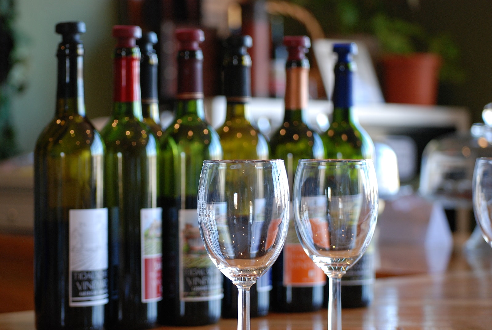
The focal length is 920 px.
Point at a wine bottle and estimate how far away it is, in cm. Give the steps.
Position in the image: (131, 195)
Endpoints: (123, 25), (136, 328)
Size in the image = √((136 - 123)² + (328 - 25)²) = 303 px
Real size ≈ 31.0 cm
Distance from the camera = focal length × real size / size in the image = 920 × 31.0 / 303 = 94.1 cm
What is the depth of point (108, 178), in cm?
94.9
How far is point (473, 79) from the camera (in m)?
2.822
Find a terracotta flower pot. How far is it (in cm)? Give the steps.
Position in the image: (411, 78)
Endpoints: (382, 82), (438, 75)
Size in the image = √((438 - 382)² + (82 - 75)²) = 56 px
Real size ≈ 16.3 cm
Distance from the camera = focal length × real size / size in the image = 920 × 16.3 / 56 = 267.8 cm
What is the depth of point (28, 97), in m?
2.388
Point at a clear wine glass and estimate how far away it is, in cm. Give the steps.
Position in the image: (335, 218)
Endpoints: (334, 329), (335, 159)
Size in the image = √((335 - 334)² + (329 - 159)²) = 170 px
Real size ≈ 15.4 cm
Distance from the camera = focal length × real size / size in the image = 920 × 15.4 / 170 = 83.3 cm
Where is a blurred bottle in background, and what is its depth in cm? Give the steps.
Position in the image: (181, 198)
Endpoints: (186, 324), (188, 28)
Size in the image = √((188 - 186)² + (324 - 28)²) = 296 px
Real size ≈ 30.8 cm
Distance from the camera = focal length × real size / size in the image = 920 × 30.8 / 296 = 95.7 cm
